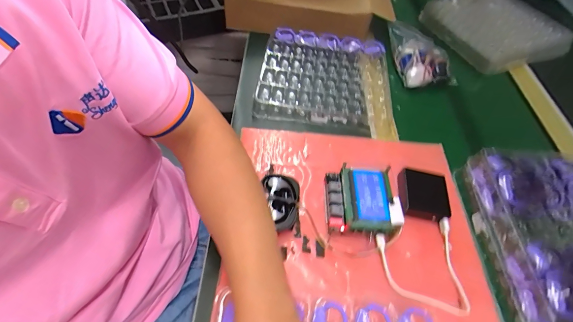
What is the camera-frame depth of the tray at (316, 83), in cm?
61.4
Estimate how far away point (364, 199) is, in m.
0.409
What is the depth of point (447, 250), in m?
0.373
